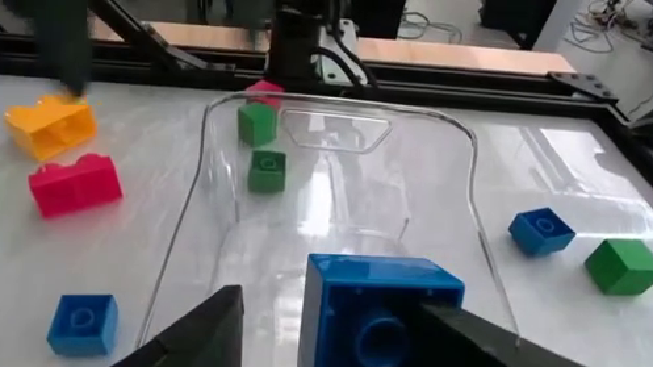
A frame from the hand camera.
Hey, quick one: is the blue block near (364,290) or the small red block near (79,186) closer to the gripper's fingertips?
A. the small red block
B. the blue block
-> B
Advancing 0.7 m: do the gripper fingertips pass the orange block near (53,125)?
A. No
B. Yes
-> B
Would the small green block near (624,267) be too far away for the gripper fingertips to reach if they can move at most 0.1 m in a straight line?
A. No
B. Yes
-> B
